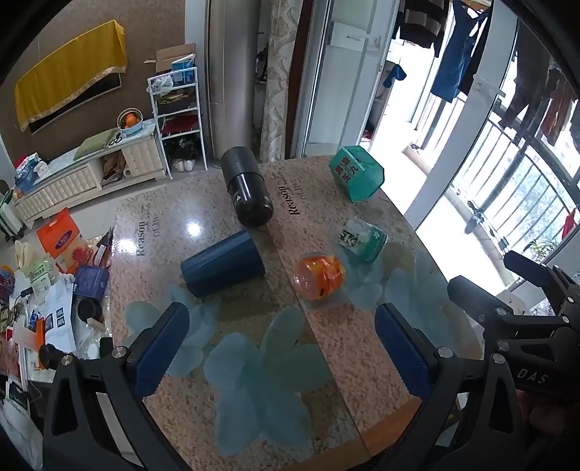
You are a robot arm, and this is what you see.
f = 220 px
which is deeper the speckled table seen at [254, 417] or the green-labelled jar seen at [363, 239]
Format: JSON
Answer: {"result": "green-labelled jar"}
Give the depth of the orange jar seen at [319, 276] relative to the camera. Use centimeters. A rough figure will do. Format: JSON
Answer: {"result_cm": 30}
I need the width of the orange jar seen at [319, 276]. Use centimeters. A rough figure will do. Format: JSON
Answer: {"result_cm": 8}
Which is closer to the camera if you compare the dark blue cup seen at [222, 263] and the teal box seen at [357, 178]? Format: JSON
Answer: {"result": "dark blue cup"}
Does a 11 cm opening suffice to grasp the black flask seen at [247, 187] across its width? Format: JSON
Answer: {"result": true}
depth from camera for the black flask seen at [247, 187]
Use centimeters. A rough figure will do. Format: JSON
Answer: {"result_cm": 38}
